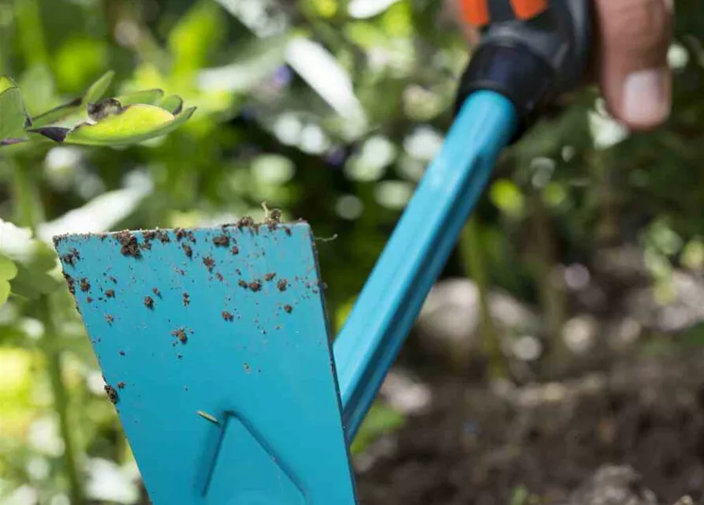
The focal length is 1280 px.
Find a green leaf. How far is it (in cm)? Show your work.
Pixel: (121, 127)
Edges: (32, 130), (191, 114)
Size in the image = √((191 − 32)² + (130 − 114)²) = 160 px
Real size ≈ 4.2 cm
Distance = focal length × real size / size in the image = 1280 × 4.2 / 160 = 33.6 cm
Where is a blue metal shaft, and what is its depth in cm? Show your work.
Pixel: (419, 252)
Edges: (348, 441), (497, 93)
Size in the image = √((497 − 348)² + (441 − 93)²) = 379 px
Real size ≈ 11.7 cm
Distance = focal length × real size / size in the image = 1280 × 11.7 / 379 = 39.5 cm
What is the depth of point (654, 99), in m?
0.458
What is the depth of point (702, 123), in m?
0.556
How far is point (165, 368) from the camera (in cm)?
36.1
